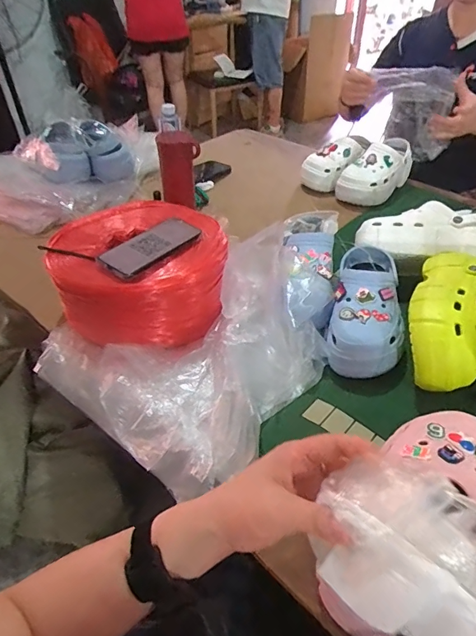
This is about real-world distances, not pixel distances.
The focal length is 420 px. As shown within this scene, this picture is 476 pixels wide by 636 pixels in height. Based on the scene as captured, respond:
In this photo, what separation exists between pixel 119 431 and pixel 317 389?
0.950 feet

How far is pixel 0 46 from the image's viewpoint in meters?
1.810

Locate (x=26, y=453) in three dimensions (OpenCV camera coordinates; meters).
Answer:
(-0.512, 0.328, 1.010)

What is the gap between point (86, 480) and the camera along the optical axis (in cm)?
105.5

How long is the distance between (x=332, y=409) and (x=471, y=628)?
0.349m

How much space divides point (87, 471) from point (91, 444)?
2.65 inches

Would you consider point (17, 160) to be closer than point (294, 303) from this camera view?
No

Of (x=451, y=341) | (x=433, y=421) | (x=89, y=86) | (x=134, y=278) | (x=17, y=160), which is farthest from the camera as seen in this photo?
(x=89, y=86)

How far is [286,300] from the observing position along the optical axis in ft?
2.083

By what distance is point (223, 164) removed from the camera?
116.7cm

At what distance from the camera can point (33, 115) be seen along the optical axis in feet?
7.108

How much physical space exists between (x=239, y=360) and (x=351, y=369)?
0.164 meters

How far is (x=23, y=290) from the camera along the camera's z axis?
106.8 cm

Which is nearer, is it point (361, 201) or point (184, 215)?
point (184, 215)

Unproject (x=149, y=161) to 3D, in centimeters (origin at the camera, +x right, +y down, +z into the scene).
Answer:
(-24.4, -43.2, 115.5)

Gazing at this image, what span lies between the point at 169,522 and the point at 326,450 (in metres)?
0.143

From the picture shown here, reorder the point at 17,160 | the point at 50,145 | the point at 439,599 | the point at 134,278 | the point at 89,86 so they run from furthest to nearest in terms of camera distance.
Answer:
the point at 89,86
the point at 17,160
the point at 50,145
the point at 134,278
the point at 439,599

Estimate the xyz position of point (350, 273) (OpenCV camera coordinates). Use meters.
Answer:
(0.174, -0.068, 0.645)

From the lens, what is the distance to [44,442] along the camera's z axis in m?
1.028

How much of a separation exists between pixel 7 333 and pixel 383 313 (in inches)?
36.37

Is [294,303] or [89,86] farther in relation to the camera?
[89,86]

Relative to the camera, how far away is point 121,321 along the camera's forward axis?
2.123 ft

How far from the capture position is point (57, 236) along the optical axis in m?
0.689
